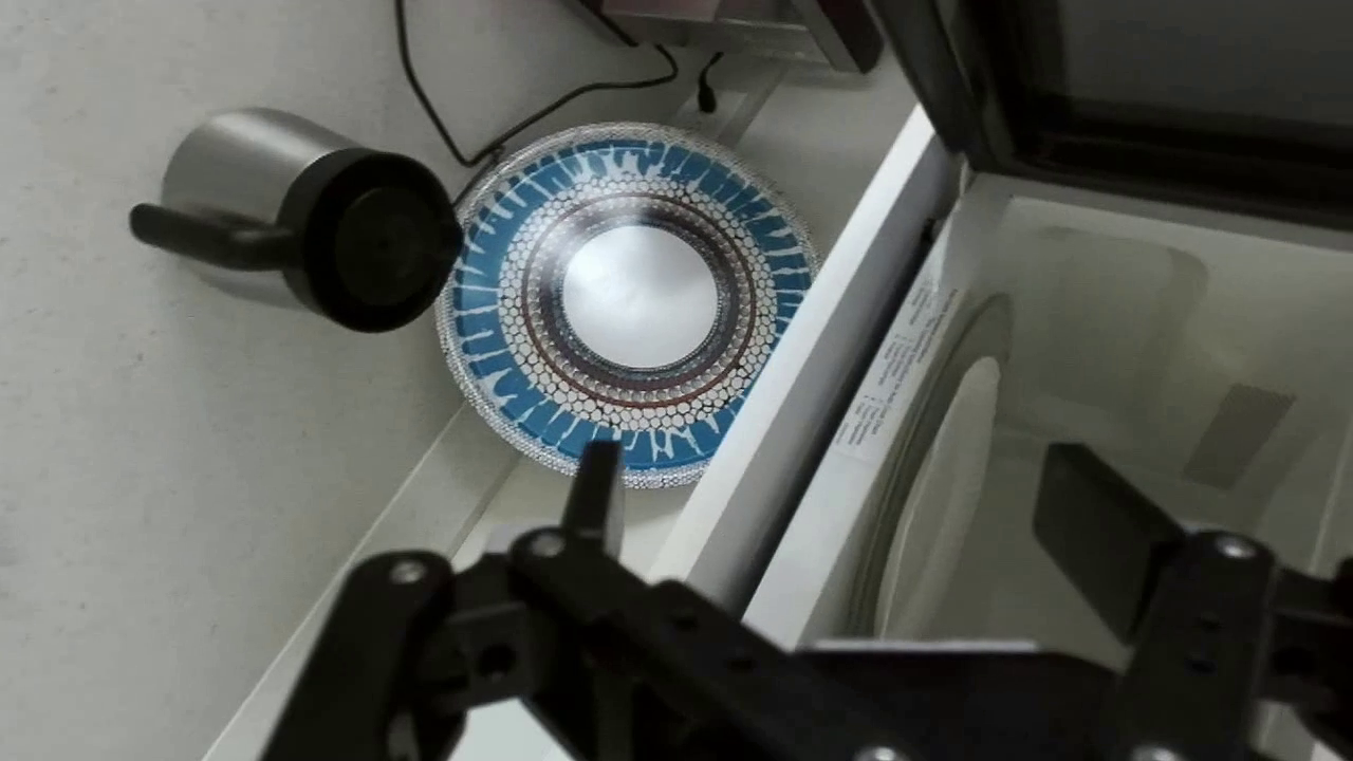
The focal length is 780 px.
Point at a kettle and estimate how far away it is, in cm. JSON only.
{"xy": [308, 220], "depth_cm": 50.9}
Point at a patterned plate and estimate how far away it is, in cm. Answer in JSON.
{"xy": [636, 267], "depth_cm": 86.0}
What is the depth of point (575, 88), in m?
0.92
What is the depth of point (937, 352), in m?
0.43
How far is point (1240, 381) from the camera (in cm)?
51.5
